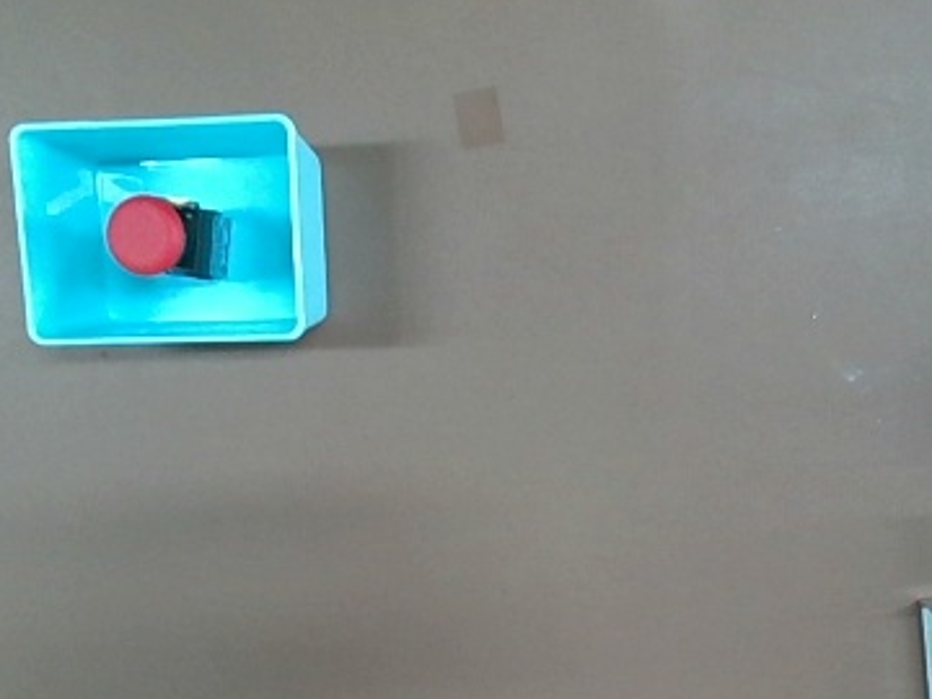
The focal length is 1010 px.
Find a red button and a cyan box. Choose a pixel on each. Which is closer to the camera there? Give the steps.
Red button: at (146, 229), depth ≈ 48.1 cm
Cyan box: at (249, 169), depth ≈ 55.1 cm
Depths: 48.1 < 55.1
Closer: red button
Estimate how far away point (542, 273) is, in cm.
54.9
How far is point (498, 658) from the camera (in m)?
0.587
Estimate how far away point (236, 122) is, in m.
0.479
